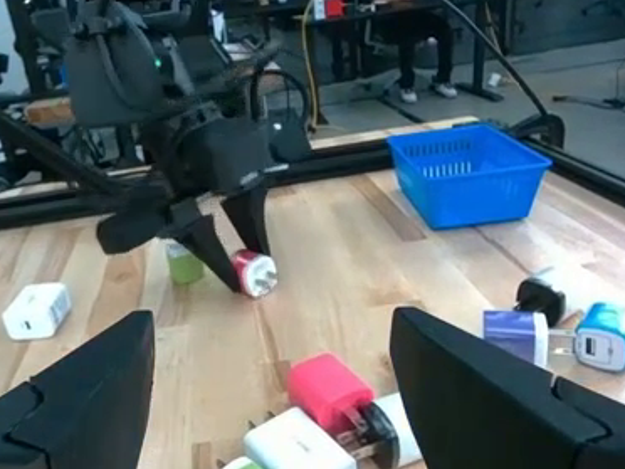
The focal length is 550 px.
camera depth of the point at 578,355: 34.8 cm.
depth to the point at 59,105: 153.3 cm.
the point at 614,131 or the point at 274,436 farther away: The point at 614,131.
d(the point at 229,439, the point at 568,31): 546.5 cm.
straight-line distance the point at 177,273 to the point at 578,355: 31.0 cm.
